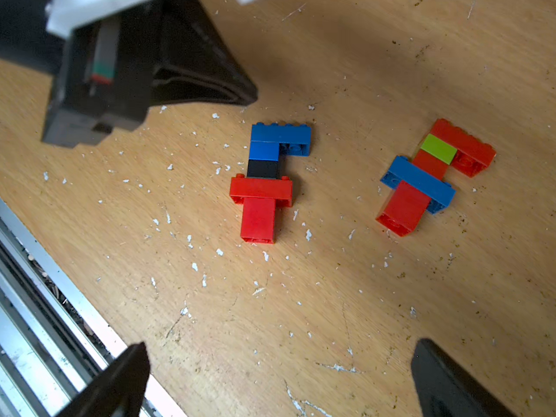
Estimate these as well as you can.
jaw tips to the lime green brick located at (434, 145) forward along the approach axis:
223 millimeters
end effector tip to the lego located at (475, 154) distance:
292 millimeters
TCP lateral offset to the lime green brick located at (434, 145):
right 161 millimeters
